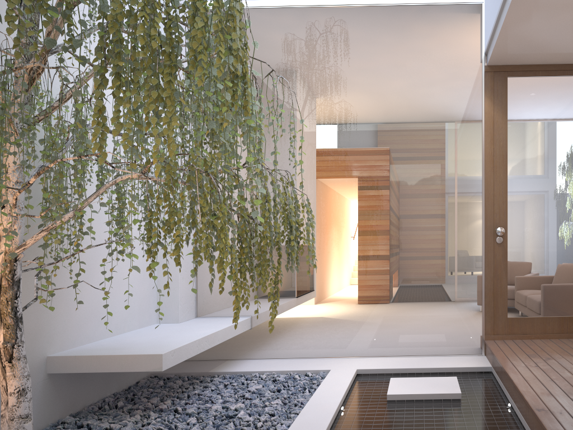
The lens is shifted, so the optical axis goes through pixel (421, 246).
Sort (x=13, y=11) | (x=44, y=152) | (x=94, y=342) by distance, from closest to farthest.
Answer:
(x=13, y=11), (x=44, y=152), (x=94, y=342)

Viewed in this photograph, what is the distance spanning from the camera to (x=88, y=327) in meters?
3.12

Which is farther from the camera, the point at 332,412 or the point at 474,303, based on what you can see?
the point at 474,303

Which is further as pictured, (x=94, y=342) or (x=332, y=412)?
(x=94, y=342)

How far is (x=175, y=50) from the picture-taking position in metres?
1.44

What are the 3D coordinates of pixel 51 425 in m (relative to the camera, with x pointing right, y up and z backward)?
(-2.16, -1.06, -2.80)

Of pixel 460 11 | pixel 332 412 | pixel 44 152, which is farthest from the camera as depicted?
pixel 460 11

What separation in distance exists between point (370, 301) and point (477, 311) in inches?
38.0

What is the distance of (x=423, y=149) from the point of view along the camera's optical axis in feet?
13.9

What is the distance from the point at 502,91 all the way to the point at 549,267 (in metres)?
1.64

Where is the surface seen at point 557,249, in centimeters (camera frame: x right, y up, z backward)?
(125, -2, -423)

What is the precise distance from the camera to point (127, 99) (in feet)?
4.54

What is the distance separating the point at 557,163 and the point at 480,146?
2.34 ft

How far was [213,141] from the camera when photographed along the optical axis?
254cm

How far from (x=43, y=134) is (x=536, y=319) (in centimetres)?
382

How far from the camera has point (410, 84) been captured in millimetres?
4225

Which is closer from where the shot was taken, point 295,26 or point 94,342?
point 94,342

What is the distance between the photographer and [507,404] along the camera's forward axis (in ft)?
10.0

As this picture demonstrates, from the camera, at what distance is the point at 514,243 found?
4230 mm

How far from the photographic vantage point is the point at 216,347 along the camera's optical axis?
13.9 ft

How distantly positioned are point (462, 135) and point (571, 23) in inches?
48.8

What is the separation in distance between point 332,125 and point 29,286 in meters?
2.48

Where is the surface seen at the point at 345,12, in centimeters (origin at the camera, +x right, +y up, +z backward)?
(-70, 211, -423)
